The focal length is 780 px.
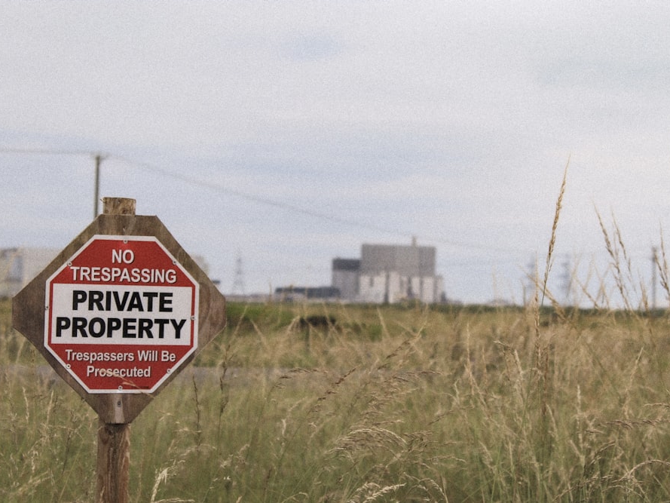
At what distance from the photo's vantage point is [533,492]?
3.54 meters

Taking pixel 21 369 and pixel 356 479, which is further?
pixel 21 369

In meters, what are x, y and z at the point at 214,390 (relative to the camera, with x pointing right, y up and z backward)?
(-0.92, -1.06, -5.96)

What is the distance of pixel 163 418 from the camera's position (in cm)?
472

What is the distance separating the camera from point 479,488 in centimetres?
367

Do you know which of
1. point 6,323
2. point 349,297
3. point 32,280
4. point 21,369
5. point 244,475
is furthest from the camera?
point 349,297

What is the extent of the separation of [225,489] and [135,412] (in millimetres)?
1193

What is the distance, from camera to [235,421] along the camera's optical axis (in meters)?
4.68

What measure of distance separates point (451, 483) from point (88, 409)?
2242mm

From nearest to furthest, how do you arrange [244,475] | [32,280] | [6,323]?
[32,280] < [244,475] < [6,323]

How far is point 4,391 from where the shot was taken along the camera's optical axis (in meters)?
4.14

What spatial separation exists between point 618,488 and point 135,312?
2384mm

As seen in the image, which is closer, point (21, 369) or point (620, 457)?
point (620, 457)

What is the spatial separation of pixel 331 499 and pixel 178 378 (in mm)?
4279

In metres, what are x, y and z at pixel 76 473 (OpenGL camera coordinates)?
(-1.32, -1.14, -4.00)

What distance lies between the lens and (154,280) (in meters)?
2.71

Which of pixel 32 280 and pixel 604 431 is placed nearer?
pixel 32 280

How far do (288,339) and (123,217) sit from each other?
3.27m

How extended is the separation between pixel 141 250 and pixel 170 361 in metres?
0.40

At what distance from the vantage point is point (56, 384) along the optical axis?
4834 millimetres

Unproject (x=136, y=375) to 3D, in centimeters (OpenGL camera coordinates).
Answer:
(-69, -43, -269)

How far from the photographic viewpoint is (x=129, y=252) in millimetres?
2694

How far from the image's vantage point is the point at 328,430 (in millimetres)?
4680
